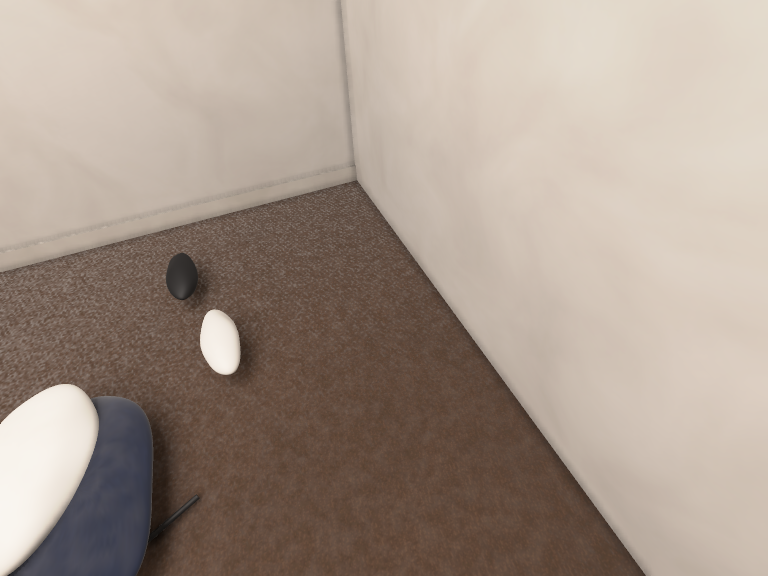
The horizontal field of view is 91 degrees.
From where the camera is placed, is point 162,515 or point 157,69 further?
point 157,69

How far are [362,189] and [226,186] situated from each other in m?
0.700

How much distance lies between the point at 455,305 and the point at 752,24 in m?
1.101

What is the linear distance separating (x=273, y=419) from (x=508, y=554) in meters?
0.768

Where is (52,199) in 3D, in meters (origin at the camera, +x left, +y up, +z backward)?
(1.416, 0.378, -1.618)

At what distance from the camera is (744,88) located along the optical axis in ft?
1.550

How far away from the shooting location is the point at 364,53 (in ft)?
4.942

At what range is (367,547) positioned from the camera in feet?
3.246

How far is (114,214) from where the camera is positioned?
5.783 ft

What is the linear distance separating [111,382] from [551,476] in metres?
1.475

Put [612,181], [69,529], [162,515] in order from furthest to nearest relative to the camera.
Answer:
[162,515], [69,529], [612,181]

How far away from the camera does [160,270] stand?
1.702 meters

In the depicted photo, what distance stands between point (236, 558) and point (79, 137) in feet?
5.352

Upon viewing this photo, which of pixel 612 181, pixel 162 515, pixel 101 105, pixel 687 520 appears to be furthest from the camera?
pixel 101 105

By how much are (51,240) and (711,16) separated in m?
2.292

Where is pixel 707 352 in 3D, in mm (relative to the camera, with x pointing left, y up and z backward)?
(-530, -106, -620)

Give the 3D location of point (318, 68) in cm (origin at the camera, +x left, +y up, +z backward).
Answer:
(29.3, 98.3, -169.7)

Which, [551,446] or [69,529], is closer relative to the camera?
[69,529]

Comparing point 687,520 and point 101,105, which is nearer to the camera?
point 687,520

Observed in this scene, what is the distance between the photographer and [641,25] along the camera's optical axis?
1.827ft

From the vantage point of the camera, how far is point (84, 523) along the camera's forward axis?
3.019 feet

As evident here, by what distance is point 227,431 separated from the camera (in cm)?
120.4

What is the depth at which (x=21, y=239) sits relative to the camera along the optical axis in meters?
1.674
